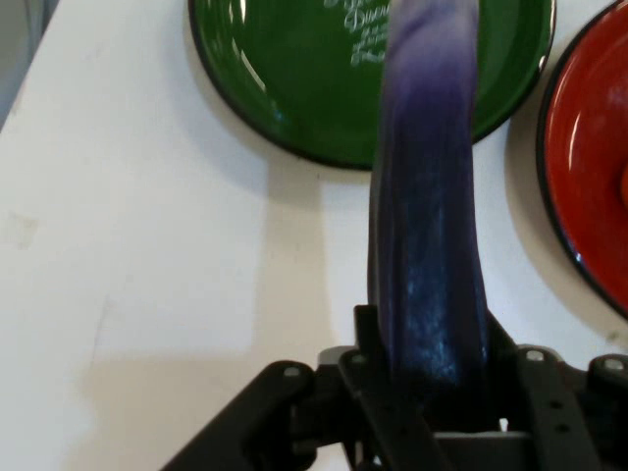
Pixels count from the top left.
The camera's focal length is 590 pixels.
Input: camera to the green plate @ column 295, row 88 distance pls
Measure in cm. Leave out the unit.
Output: 38.5
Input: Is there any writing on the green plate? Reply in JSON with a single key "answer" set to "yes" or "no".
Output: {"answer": "yes"}
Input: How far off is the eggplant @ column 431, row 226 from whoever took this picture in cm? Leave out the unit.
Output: 14.9
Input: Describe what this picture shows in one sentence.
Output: A black robotic gripper holds a long, dark purple eggplant over a white table, with a green plate and a red plate nearby.
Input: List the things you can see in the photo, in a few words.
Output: Green plate, red plate, purple eggplant, black gripper, white table
